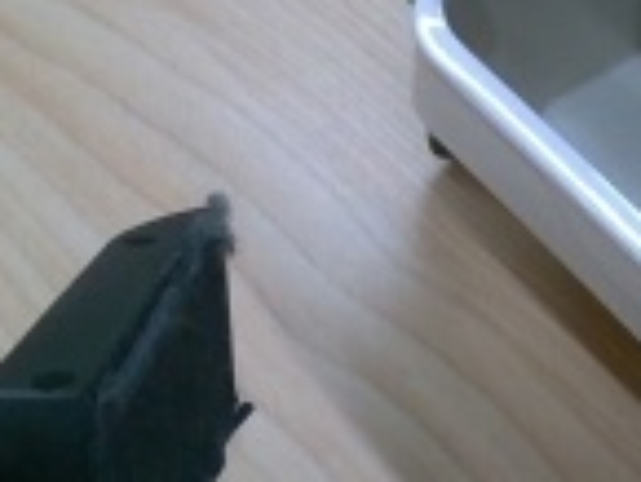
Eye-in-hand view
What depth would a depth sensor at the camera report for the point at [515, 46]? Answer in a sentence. Looking through the camera, the point at [515, 46] is about 195 millimeters away.
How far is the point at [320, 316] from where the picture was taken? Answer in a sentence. The point at [320, 316] lies at roughly 198 millimeters from the camera.
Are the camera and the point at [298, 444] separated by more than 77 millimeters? yes
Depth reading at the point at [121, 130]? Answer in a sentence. The point at [121, 130] appears at a camera distance of 224 millimeters.
